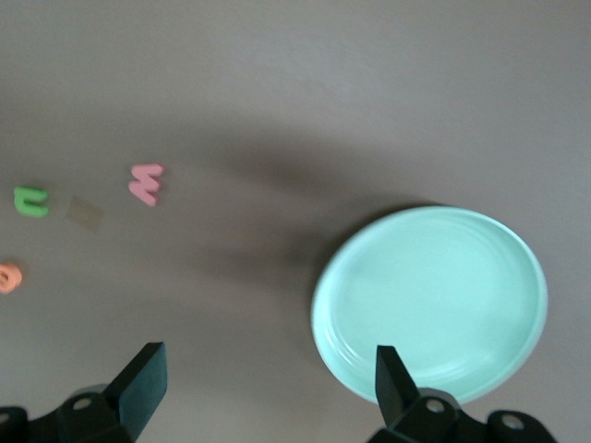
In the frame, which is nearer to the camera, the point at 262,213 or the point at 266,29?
the point at 266,29

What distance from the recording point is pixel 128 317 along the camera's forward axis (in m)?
0.345

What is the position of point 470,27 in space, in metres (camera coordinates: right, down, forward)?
(0.128, -0.145, 0.263)

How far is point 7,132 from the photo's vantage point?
0.296 m

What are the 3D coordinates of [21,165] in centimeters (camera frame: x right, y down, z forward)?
(-23.7, -4.9, 30.4)

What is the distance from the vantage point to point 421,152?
0.954 feet

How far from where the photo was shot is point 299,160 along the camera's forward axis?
0.970 feet

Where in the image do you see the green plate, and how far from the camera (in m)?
[428,305], 0.325 m

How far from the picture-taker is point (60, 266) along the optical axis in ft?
1.085

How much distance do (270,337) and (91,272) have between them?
0.585 feet

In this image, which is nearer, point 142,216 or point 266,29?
point 266,29

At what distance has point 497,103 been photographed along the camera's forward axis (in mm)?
278

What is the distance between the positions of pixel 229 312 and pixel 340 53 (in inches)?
9.66

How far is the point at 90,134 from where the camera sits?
0.294 metres

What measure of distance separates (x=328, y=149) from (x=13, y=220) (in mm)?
288

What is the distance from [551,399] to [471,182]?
24.6 centimetres

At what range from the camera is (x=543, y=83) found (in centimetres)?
27.3
